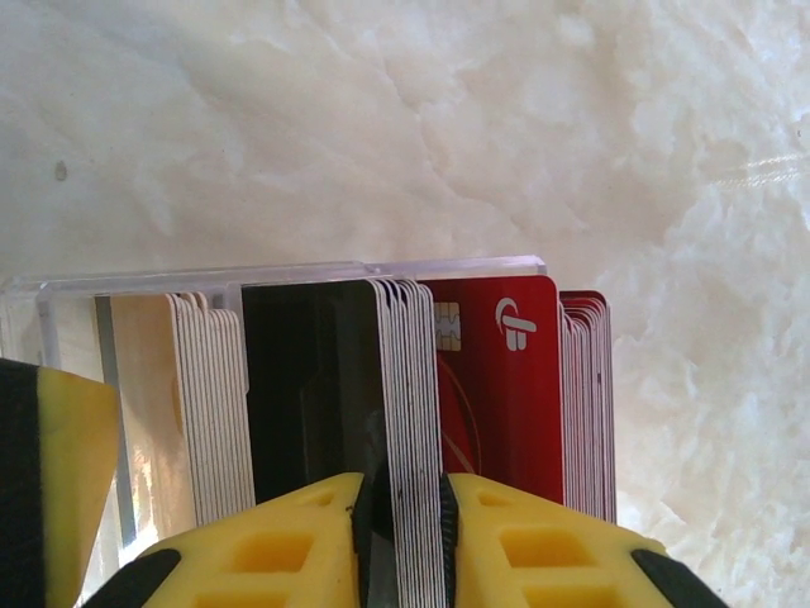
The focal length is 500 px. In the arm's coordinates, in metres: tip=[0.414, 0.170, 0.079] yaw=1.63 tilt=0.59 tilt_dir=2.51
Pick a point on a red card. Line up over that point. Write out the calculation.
Red card: pixel (499, 336)
Spot straight below the gripper: (408, 497)
Gap right in the picture ≈ 0.018 m
Gap up in the picture ≈ 0.030 m
Picture right, in the arm's axes = (cos(yaw), sin(yaw)) = (cos(1.63), sin(1.63)) = (-0.059, 0.998)
Picture up, in the arm's axes = (-sin(yaw), cos(yaw)) = (-0.998, -0.059)
Move = gap right · picture right + gap up · picture up = 0.018 · (-0.059, 0.998) + 0.030 · (-0.998, -0.059) = (-0.031, 0.016) m
New position = tip + move = (0.414, 0.170) + (-0.031, 0.016) = (0.383, 0.186) m
Distance to move = √((-0.031)² + 0.016²) = 0.035 m
Already lined up (within 0.02 m)? 0.035 ≥ 0.02, so no
